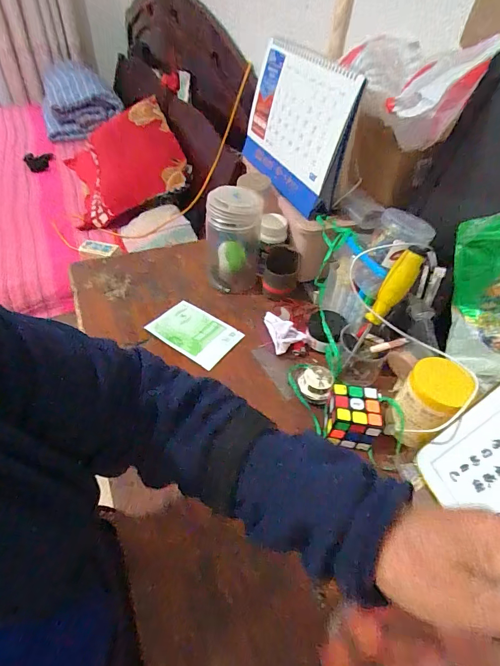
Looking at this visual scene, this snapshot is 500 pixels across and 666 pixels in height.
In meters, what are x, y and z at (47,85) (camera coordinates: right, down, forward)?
(-1.083, -1.323, 1.986)

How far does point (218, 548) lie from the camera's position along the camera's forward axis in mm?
377

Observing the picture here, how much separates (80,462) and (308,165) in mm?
520

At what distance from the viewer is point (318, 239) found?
57.3 cm

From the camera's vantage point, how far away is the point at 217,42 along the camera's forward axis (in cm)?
123.2

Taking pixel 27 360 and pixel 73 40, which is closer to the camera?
pixel 27 360

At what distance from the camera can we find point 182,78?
5.293 feet

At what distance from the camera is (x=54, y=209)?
1732 mm

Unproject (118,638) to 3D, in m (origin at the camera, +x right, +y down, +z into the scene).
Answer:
(-0.110, 0.256, 0.312)

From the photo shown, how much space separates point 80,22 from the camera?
2.128m

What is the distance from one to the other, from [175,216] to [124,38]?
1.452m

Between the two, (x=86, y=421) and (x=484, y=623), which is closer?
(x=484, y=623)

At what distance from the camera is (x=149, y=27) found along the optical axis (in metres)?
1.837

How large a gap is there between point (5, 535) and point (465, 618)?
0.851ft

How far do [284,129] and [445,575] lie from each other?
0.643 m

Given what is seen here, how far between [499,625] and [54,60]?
278.3cm

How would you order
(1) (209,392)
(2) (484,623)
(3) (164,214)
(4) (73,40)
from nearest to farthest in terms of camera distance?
(2) (484,623) < (1) (209,392) < (3) (164,214) < (4) (73,40)

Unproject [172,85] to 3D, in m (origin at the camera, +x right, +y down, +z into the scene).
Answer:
(-0.359, -1.140, 1.715)

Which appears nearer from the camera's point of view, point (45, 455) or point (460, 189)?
point (45, 455)

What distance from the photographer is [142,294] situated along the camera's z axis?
2.082 ft

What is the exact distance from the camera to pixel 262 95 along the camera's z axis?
0.691 meters

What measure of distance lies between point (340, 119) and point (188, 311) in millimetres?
358

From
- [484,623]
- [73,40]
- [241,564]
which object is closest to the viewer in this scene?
[484,623]
